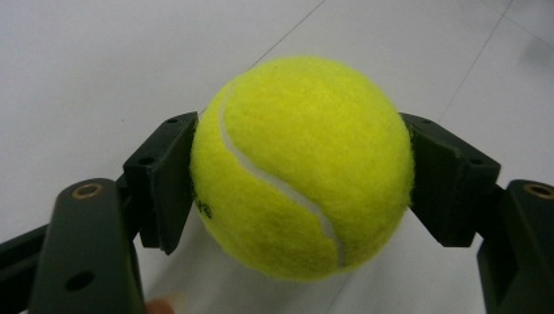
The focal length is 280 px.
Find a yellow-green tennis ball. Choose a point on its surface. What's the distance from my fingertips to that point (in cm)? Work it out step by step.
Where the fingertips would meet: at (289, 144), depth ≈ 10.8 cm
Yellow-green tennis ball: at (302, 161), depth ≈ 5.4 cm
Ahead = object depth − fingertip depth = 5.4 − 10.8 = -5.4 cm
Right of the fingertips ≈ 0.0 cm
Down from the fingertips ≈ 0.6 cm
Distance = √(ahead² + right² + down²) = √((-5.4)² + 0.0² + 0.6²) = 5.4 cm
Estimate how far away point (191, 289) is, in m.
0.102
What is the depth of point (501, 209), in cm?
7.0
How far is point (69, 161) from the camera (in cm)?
10.9
